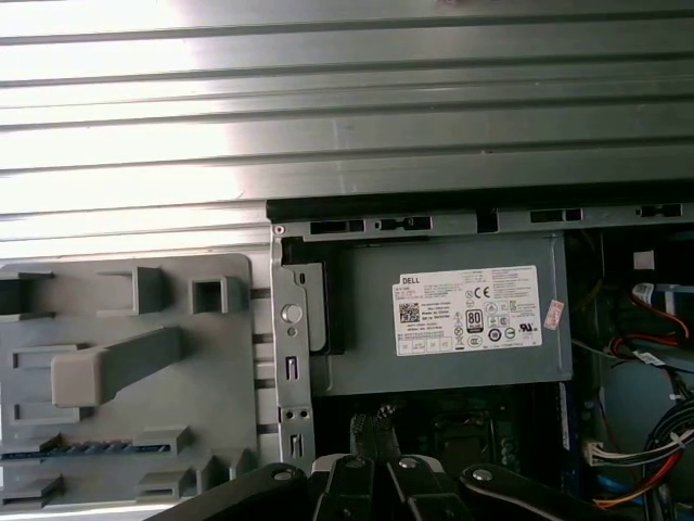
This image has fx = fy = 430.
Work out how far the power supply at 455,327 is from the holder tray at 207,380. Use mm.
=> 240 mm
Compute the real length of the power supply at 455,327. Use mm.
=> 136 mm
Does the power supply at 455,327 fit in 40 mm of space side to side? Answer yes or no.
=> no
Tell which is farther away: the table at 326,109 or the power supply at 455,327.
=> the table
